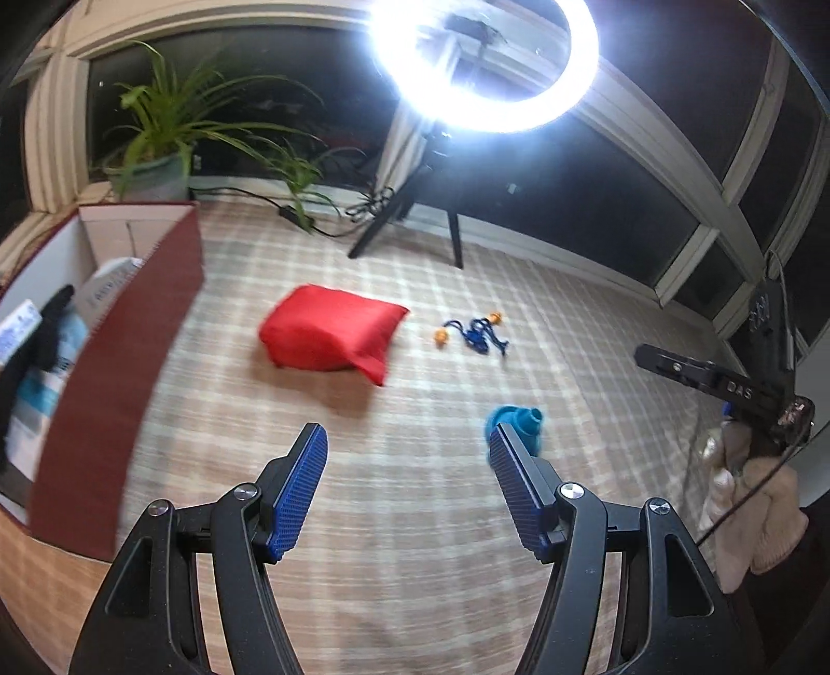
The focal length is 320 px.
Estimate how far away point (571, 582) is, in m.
0.043
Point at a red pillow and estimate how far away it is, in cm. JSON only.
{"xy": [318, 329], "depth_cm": 25.4}
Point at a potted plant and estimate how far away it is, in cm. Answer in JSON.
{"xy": [177, 130], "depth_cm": 27.0}
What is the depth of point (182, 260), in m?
0.234
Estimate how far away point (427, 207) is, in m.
0.551
